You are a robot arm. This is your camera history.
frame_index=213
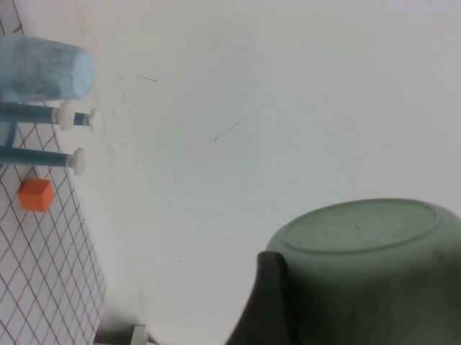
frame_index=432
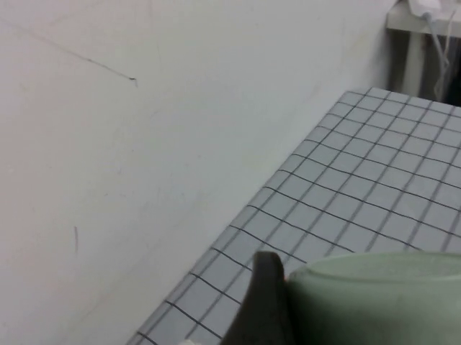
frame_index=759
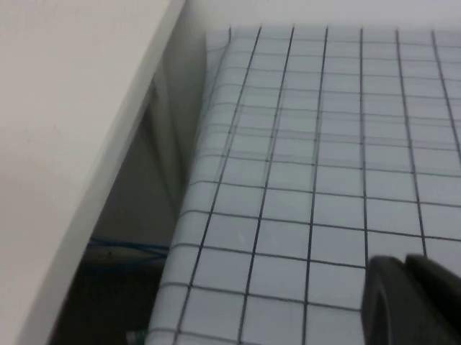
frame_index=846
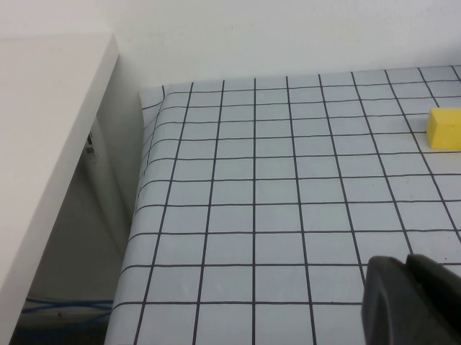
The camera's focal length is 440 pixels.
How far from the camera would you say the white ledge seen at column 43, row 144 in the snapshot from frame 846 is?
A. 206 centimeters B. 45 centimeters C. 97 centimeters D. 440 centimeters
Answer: B
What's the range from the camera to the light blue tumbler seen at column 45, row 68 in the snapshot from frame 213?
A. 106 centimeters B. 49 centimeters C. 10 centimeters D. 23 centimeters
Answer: B
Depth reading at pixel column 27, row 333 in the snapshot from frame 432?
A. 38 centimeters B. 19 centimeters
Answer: A
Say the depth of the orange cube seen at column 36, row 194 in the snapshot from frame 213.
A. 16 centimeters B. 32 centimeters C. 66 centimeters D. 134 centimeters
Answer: C
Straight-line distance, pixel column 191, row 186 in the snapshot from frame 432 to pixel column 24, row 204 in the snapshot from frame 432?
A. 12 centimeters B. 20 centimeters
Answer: B
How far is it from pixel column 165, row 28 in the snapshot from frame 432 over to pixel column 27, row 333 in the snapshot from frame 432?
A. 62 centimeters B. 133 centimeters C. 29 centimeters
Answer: C
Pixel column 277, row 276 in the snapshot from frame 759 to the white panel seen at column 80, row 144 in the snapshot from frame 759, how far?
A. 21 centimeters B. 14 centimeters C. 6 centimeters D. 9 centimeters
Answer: A
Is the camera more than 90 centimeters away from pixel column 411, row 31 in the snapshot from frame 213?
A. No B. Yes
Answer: A
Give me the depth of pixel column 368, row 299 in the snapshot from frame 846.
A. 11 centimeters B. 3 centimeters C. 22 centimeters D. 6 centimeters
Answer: A
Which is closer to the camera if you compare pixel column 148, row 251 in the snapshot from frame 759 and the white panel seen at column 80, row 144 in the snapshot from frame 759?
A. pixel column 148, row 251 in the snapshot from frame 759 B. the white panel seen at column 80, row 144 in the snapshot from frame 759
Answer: B
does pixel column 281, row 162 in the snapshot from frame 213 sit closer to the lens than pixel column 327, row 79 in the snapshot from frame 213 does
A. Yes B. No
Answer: B
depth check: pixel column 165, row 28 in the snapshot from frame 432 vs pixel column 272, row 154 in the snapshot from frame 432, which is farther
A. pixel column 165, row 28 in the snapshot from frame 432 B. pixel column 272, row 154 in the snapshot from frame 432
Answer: B
